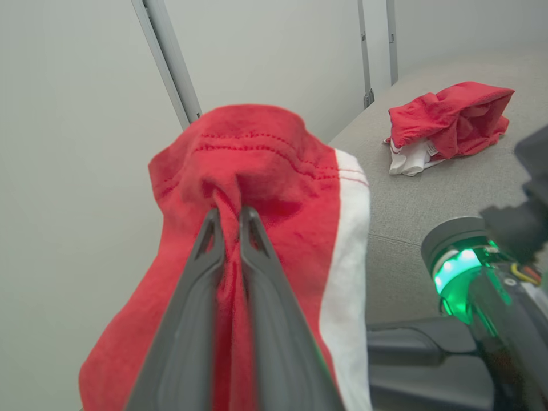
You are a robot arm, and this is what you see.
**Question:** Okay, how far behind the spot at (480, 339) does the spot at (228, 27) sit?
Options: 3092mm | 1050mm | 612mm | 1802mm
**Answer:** 612mm

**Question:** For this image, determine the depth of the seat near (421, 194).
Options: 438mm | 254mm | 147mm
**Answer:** 438mm

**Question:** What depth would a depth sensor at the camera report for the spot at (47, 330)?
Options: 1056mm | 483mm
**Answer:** 483mm

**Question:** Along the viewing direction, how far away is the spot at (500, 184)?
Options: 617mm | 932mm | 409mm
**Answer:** 409mm

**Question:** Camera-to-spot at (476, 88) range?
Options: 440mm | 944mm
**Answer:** 440mm

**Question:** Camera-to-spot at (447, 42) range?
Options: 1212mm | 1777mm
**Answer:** 1212mm

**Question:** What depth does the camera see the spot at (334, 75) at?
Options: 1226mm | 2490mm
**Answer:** 1226mm

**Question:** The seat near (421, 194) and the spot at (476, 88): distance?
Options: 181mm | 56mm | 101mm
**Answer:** 181mm

